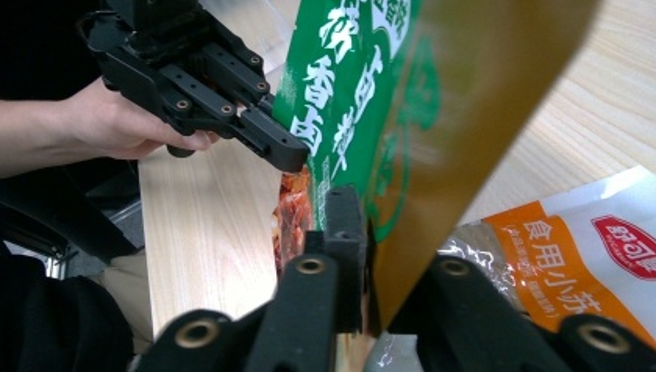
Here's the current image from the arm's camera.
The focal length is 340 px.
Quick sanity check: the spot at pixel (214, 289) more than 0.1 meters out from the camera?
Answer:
Yes.
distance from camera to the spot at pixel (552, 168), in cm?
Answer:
~22.3 centimeters.
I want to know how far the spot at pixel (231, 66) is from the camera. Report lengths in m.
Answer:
~0.210 meters.
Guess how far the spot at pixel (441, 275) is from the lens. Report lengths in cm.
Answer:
~6.7 centimeters.
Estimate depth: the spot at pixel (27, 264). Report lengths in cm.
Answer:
~35.1 centimeters.
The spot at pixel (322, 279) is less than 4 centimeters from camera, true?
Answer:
No.
